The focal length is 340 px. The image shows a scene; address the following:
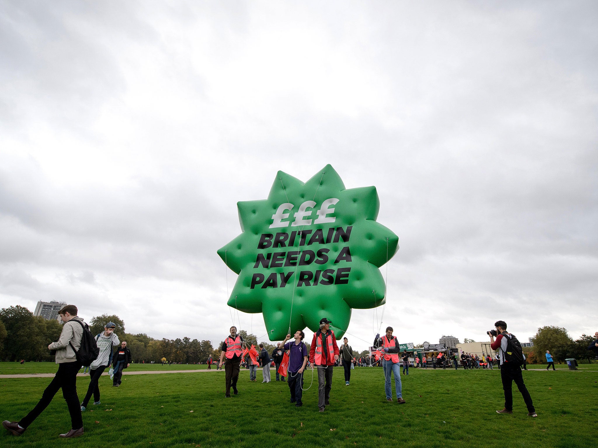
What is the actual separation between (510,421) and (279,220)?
792 centimetres

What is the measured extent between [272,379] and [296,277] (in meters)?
7.34

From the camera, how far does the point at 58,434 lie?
17.4ft

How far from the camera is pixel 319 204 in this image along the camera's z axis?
11.2 metres

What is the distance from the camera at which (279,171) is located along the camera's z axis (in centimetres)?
1214

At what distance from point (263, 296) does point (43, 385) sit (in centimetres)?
822

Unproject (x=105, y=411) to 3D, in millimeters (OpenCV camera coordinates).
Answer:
(-3954, 3847, 6875)

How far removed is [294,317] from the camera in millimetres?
10164

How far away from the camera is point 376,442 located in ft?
16.6

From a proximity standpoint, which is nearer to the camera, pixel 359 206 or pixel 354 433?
pixel 354 433

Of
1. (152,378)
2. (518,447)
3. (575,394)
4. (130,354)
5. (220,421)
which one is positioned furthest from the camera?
(152,378)

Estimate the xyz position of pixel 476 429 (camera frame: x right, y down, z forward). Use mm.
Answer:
(3063, 3536, 5789)

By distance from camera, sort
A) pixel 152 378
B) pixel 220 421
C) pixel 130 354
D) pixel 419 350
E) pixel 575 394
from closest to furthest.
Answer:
pixel 220 421 < pixel 575 394 < pixel 130 354 < pixel 152 378 < pixel 419 350

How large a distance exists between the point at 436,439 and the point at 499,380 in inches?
419

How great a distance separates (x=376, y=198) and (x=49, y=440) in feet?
31.0

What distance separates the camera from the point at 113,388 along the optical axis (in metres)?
11.1

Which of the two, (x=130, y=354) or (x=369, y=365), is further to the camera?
(x=369, y=365)

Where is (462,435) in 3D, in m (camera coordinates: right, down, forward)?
(2.63, 3.41, 5.42)

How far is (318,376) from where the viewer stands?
23.8ft

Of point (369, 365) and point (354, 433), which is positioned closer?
point (354, 433)

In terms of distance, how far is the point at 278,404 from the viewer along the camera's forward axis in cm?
801

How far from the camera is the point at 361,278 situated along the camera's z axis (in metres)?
9.80

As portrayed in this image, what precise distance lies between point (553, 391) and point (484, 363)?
2197 cm
